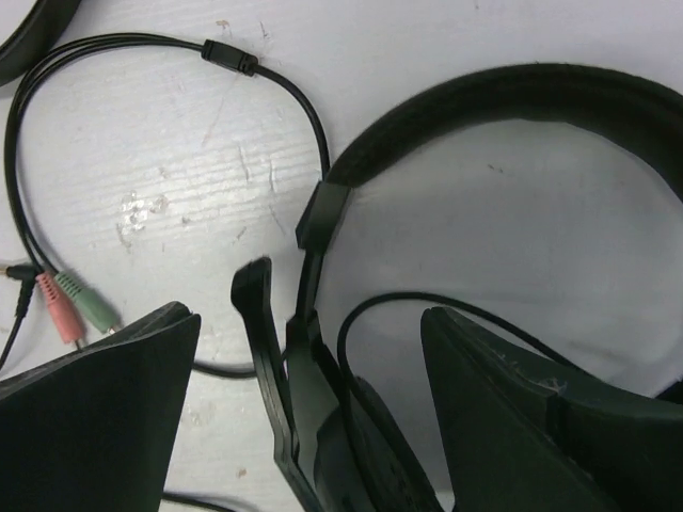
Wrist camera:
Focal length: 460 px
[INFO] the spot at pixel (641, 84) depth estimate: 14.0cm.
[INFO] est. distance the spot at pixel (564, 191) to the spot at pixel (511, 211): 2.1cm.
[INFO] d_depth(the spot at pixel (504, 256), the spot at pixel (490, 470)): 9.1cm.
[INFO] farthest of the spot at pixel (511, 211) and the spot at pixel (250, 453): The spot at pixel (250, 453).
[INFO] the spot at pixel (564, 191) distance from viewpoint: 18.2cm.
